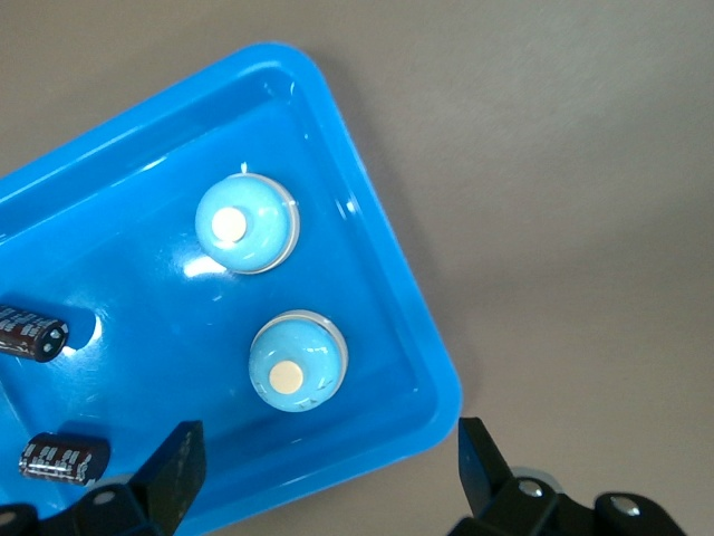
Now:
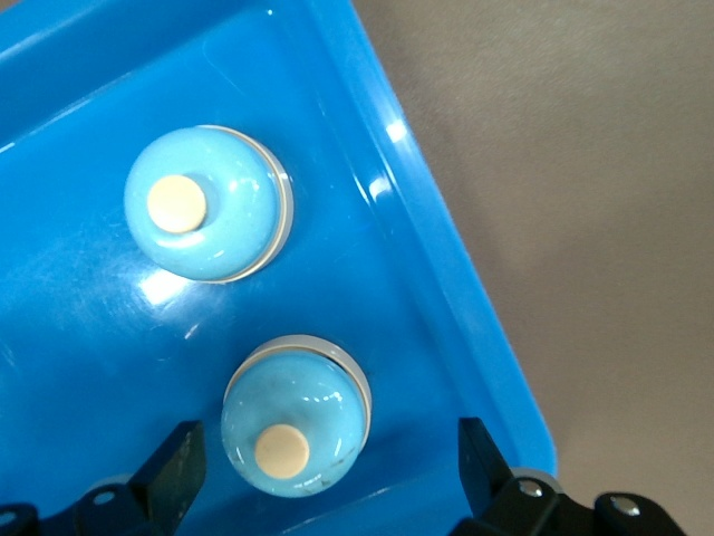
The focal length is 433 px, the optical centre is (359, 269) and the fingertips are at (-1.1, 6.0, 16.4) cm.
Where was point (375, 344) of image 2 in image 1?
[351, 318]
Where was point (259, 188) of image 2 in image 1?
[277, 213]
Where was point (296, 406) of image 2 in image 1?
[297, 352]
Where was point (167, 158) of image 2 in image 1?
[224, 196]
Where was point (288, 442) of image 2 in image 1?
[290, 371]
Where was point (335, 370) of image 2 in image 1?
[324, 333]
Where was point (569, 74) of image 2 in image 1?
[480, 144]
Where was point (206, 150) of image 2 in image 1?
[246, 191]
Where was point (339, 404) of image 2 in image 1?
[325, 354]
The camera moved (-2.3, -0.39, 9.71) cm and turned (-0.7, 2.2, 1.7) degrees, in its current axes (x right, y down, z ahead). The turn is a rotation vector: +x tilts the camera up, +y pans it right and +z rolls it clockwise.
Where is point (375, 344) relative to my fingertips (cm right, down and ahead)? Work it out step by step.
Match in image 1: (351, 318)
Lens distortion: small
With the camera's turn undone = (351, 318) rotated by (0.7, -2.2, -1.7) degrees = (336, 313)
Shift in x = 336 - 375 = -39 px
Pixels from centre = 336 - 359 = -23 px
Depth = (focal length * move right - pixels from centre * move ahead) / shift = (433 * (-2.3) - (-23) * 9.71) / (-39) = (-995.9 - (-223.33)) / (-39) = -772.57 / (-39) = 19.8 cm
Right of the camera = (x - centre x) * depth / focal length = (375 - 359) * 19.8 / 433 = 0.7 cm
Down from the camera = (y - centre y) * depth / focal length = (344 - 269) * 19.8 / 433 = 3.4 cm
From the fingertips = (right, down, depth) - fingertips = (0.7, 3.4, 19.8) - (-1.1, 6.0, 16.4) = (1.8, -2.6, 3.4) cm
Would the fingertips close on that exact spot? no
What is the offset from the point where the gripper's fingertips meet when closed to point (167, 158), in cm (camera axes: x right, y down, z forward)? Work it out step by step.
Match in image 1: (224, 196)
Lens distortion: small
With the camera's turn undone = (224, 196) rotated by (0.7, -2.2, -1.7) degrees = (203, 194)
Shift in x = 203 - 167 = 36 px
Pixels from centre = 203 - 359 = -156 px
Depth = (focal length * move right - pixels from centre * move ahead) / shift = (433 * (-2.3) - (-156) * 9.71) / 36 = (-995.9 - (-1514.76)) / 36 = 518.86 / 36 = 14.4 cm
Right of the camera = (x - centre x) * depth / focal length = (167 - 359) * 14.4 / 433 = -6.4 cm
Down from the camera = (y - centre y) * depth / focal length = (158 - 269) * 14.4 / 433 = -3.7 cm
From the fingertips = (right, down, depth) - fingertips = (-6.4, -3.7, 14.4) - (-1.1, 6.0, 16.4) = (-5.3, -9.7, -2.0) cm
Would the fingertips close on that exact spot? no
